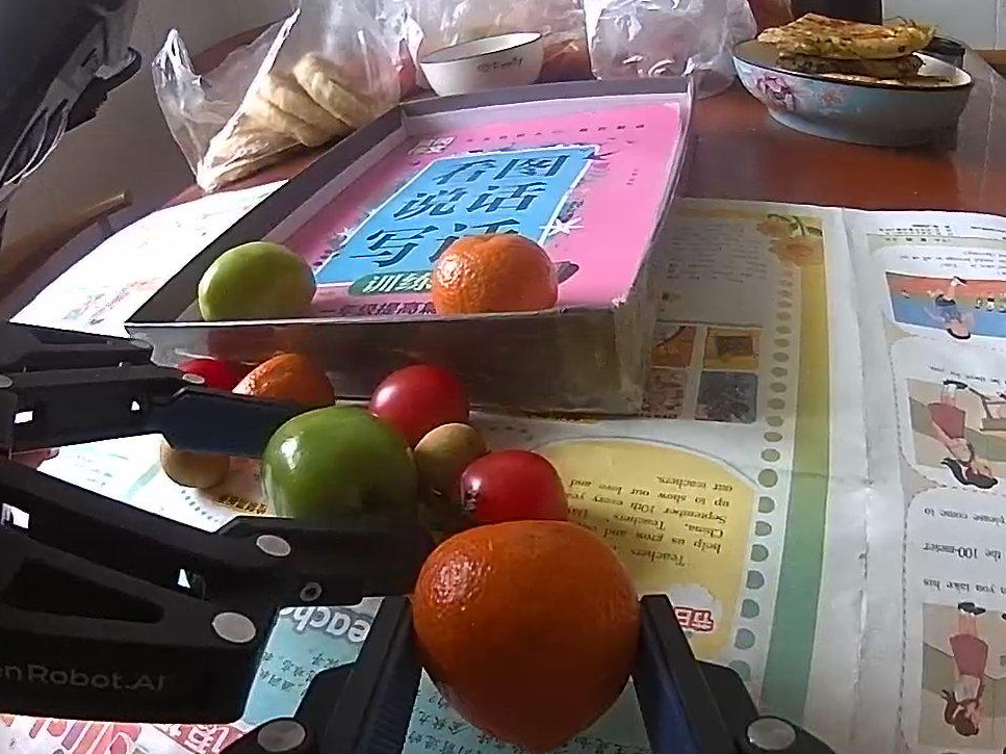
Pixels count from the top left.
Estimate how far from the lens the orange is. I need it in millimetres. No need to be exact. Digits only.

100

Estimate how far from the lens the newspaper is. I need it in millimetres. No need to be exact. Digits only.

156

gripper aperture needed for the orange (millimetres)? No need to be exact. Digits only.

38

